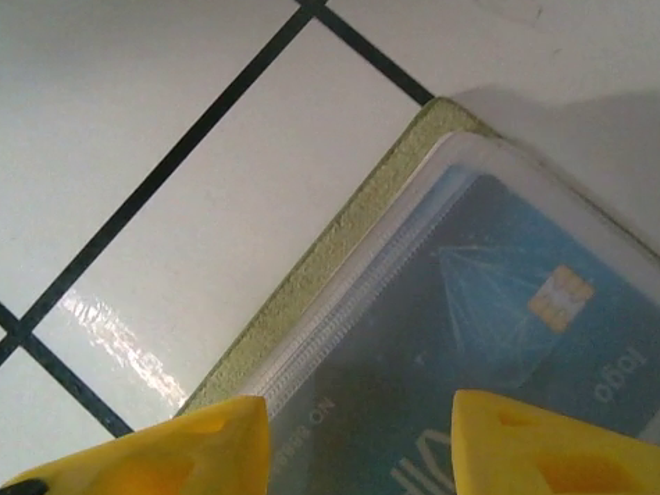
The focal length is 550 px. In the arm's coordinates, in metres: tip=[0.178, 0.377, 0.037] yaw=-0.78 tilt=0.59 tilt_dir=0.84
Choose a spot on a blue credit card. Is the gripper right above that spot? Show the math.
Blue credit card: pixel (499, 305)
Spot straight below the gripper: (360, 406)
Error right in the picture ≈ 0.028 m
Error up in the picture ≈ 0.019 m
Picture right, in the arm's axes = (cos(yaw), sin(yaw)) = (cos(-0.78), sin(-0.78)) = (0.711, -0.703)
Picture up, in the arm's axes = (-sin(yaw), cos(yaw)) = (0.703, 0.711)
Move = error right * picture right + error up * picture up = 0.028 * (0.711, -0.703) + 0.019 * (0.703, 0.711) = (0.033, -0.006) m
New position = tip + move = (0.178, 0.377) + (0.033, -0.006) = (0.211, 0.371) m
Length of the move = sqrt(0.033^2 + (-0.006)^2) = 0.034 m
Lined up (within 0.02 m)? 0.034 >= 0.02, so no
